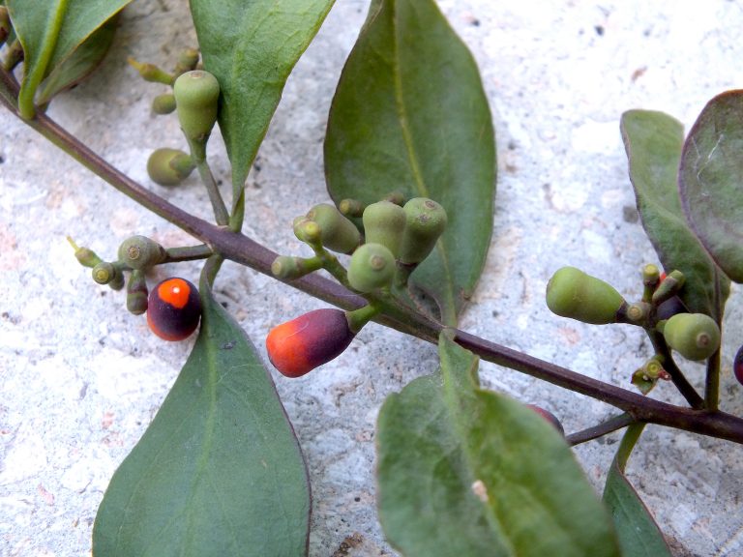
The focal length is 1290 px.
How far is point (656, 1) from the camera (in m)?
0.183
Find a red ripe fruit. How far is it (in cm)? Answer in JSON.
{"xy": [309, 341], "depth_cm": 14.3}
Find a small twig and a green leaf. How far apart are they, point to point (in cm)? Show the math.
Small twig: pixel (675, 371), depth: about 14.9 cm
Green leaf: pixel (211, 462), depth: about 14.9 cm
Gap across the image: about 5.5 cm
Depth gap = 14.9 - 14.9 = 0.0 cm
Straight-line distance = sqrt(gap across the image^2 + depth gap^2) = sqrt(5.5^2 + 0.0^2) = 5.5 cm
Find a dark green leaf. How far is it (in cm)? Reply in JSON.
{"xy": [480, 475], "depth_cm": 12.9}
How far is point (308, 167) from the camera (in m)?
0.176
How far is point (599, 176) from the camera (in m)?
0.176
